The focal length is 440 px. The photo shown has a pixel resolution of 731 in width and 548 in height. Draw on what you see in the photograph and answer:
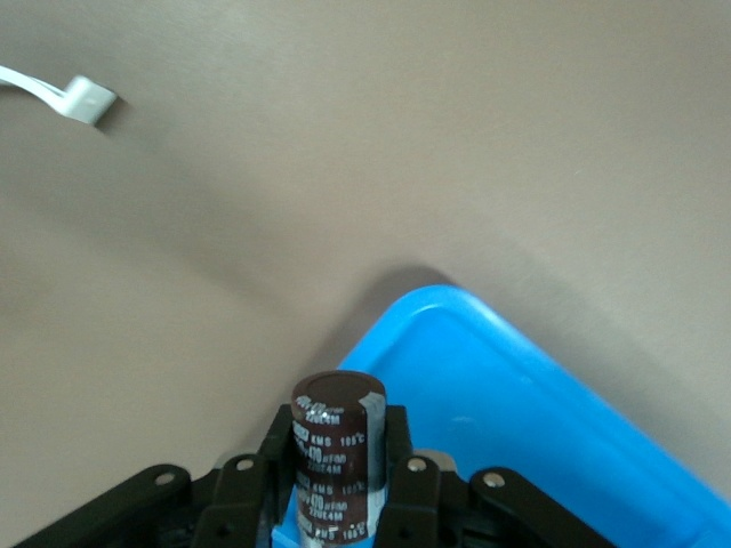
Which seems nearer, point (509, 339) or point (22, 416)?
point (509, 339)

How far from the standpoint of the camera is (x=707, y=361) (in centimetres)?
30.8

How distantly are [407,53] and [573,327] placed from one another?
20.8cm

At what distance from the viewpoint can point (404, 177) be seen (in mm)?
278

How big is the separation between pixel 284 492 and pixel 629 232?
266mm

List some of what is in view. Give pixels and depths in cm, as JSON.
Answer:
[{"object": "dark brown capacitor", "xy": [334, 438], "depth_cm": 12.7}]

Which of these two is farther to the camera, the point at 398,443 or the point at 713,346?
the point at 713,346

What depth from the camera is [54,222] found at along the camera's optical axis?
11.17 inches

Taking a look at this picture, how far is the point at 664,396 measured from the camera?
31.3cm

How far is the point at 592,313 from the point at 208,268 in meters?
0.259

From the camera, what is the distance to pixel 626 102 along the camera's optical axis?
10.56 inches

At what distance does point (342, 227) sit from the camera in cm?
28.6

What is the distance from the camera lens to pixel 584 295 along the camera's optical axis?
296mm

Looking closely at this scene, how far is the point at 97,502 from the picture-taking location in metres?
0.103

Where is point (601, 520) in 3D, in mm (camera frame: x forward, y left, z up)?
(332, -175, -182)

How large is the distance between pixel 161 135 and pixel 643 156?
30.1 centimetres

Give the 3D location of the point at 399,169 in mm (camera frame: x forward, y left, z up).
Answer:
(277, -19, 69)

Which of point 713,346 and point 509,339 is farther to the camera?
point 713,346
